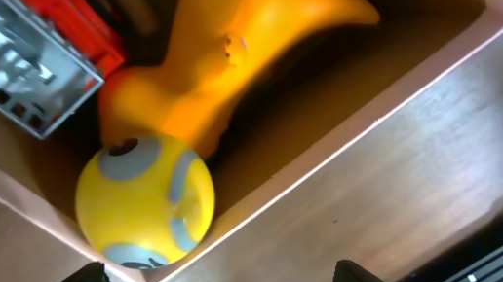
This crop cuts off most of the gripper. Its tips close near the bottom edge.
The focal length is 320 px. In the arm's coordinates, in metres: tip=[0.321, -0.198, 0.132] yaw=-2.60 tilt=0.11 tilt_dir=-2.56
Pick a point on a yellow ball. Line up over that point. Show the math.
Yellow ball: pixel (144, 199)
Spot straight below the gripper: (210, 206)
Error right in the picture ≈ -0.025 m
Error up in the picture ≈ 0.009 m
Picture right, in the arm's axes = (cos(yaw), sin(yaw)) = (cos(-2.60), sin(-2.60)) = (-0.857, -0.516)
Picture up, in the arm's axes = (-sin(yaw), cos(yaw)) = (0.516, -0.857)
Move = error right · picture right + error up · picture up = -0.025 · (-0.857, -0.516) + 0.009 · (0.516, -0.857) = (0.026, 0.005) m
Target = tip + move = (0.321, -0.198) + (0.026, 0.005) = (0.347, -0.193) m
Length of the move = √(0.026² + 0.005²) = 0.026 m
Lined up already (within 0.02 m)? 0.026 ≥ 0.02, so no
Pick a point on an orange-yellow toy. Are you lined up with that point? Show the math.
Orange-yellow toy: pixel (222, 68)
Spot straight below the gripper: (210, 206)
Error right in the picture ≈ 0.008 m
Error up in the picture ≈ 0.050 m
Picture right, in the arm's axes = (cos(yaw), sin(yaw)) = (cos(-2.60), sin(-2.60)) = (-0.857, -0.516)
Picture up, in the arm's axes = (-sin(yaw), cos(yaw)) = (0.516, -0.857)
Move = error right · picture right + error up · picture up = 0.008 · (-0.857, -0.516) + 0.050 · (0.516, -0.857) = (0.019, -0.047) m
Target = tip + move = (0.321, -0.198) + (0.019, -0.047) = (0.340, -0.245) m
Length of the move = √(0.019² + (-0.047)²) = 0.051 m
Lined up (within 0.02 m)? 0.051 ≥ 0.02, so no
